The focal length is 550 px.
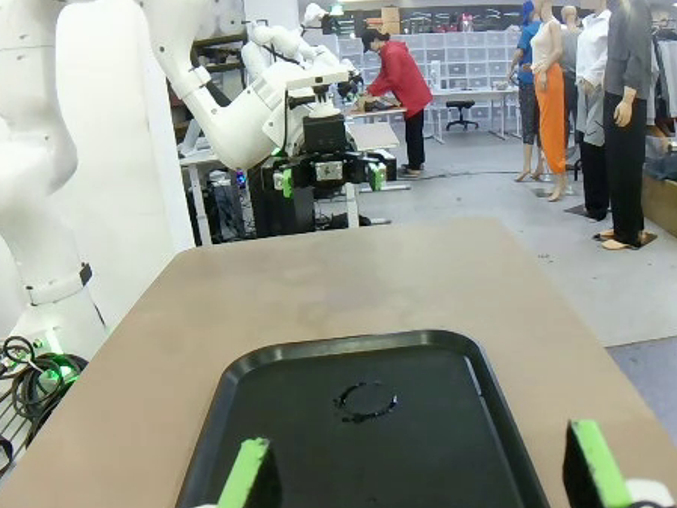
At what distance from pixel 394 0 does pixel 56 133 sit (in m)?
5.51

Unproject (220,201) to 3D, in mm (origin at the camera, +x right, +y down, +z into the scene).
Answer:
(-835, -376, 3833)

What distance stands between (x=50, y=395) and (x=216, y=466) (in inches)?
18.20

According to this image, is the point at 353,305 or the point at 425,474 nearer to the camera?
the point at 425,474

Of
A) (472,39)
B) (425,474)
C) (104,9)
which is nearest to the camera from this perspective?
(425,474)

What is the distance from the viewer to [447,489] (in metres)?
0.35

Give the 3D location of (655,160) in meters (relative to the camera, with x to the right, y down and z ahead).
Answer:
(2.154, -0.658, 3.300)

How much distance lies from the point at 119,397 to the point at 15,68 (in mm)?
525

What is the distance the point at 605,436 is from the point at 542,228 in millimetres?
3381

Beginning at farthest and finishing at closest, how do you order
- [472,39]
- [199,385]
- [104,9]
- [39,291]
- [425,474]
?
1. [472,39]
2. [104,9]
3. [39,291]
4. [199,385]
5. [425,474]

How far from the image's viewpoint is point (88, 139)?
179.3 cm

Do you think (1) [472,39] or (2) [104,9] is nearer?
(2) [104,9]

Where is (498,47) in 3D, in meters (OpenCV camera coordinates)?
(1.751, -2.314, 5.660)

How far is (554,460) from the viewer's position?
0.36 m

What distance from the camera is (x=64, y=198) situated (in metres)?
1.85

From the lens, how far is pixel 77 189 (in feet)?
6.06

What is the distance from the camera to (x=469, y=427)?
0.41 metres

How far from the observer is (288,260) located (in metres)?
0.86

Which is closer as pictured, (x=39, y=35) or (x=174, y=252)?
(x=39, y=35)

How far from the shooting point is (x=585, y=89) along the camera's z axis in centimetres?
328.0

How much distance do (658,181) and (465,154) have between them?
263.1 centimetres

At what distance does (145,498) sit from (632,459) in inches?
14.49

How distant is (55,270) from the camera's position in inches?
31.27
